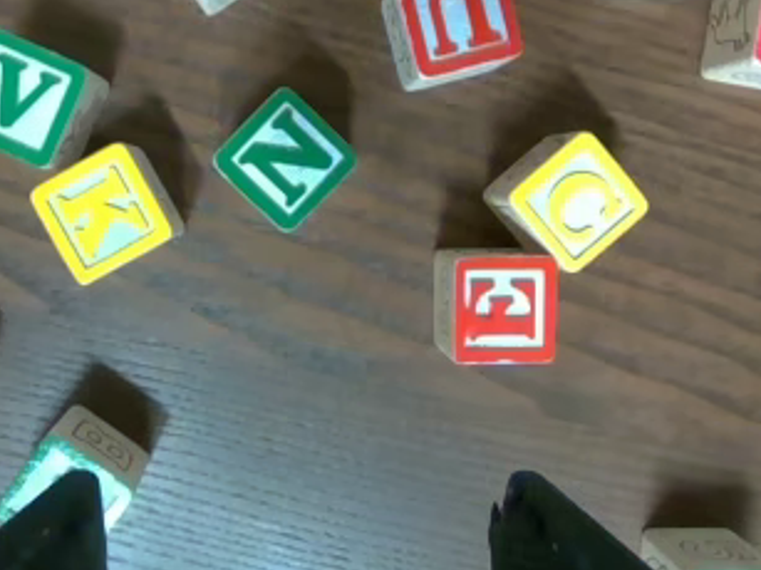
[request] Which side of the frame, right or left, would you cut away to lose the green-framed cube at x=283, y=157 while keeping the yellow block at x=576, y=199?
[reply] left
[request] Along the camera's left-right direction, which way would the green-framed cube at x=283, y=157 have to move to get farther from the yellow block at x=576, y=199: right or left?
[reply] left
